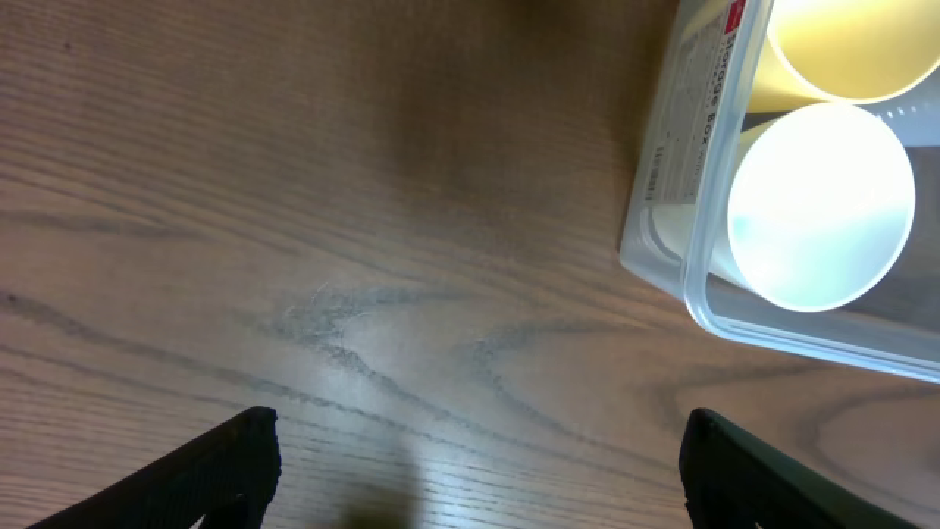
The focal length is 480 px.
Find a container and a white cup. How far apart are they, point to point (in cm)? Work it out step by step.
Container: pixel (716, 52), depth ≈ 17.1 cm
White cup: pixel (817, 218), depth ≈ 18.6 cm
Offset across the image ≈ 7.5 cm
Depth offset = 18.6 - 17.1 = 1.5 cm
Straight-line distance = √(offset across the image² + depth offset²) = √(7.5² + 1.5²) = 7.6 cm
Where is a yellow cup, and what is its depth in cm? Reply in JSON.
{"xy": [849, 52], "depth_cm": 19.2}
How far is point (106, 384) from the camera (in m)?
0.25
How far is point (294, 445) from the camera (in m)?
0.26
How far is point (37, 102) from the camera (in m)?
0.23
